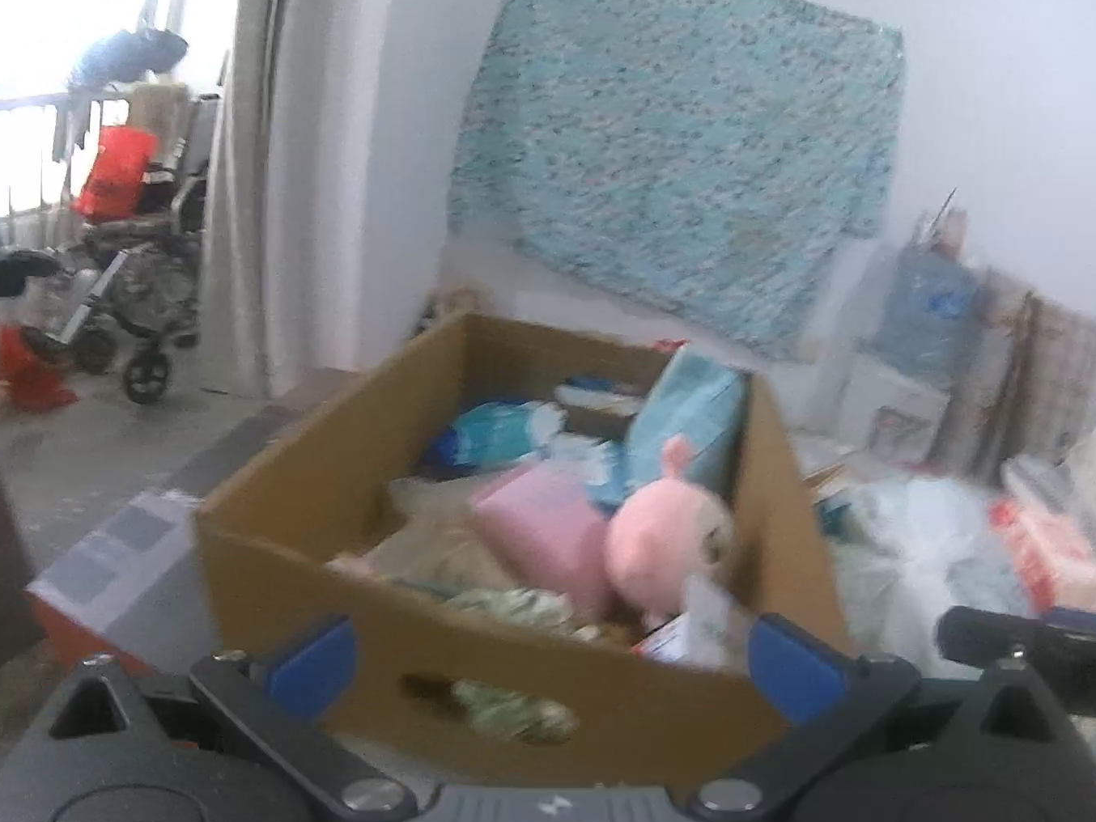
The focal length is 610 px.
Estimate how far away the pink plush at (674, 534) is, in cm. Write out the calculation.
True size: about 8.5 cm
Edges: (627, 601), (707, 490)
Size in the image = sqrt((707 - 627)^2 + (601 - 490)^2) = 137 px
Distance from the camera = focal length * true size / size in the image = 610 * 8.5 / 137 = 37.8 cm
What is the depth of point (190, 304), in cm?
154.1
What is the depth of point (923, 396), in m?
1.573
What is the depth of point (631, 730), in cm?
23.4
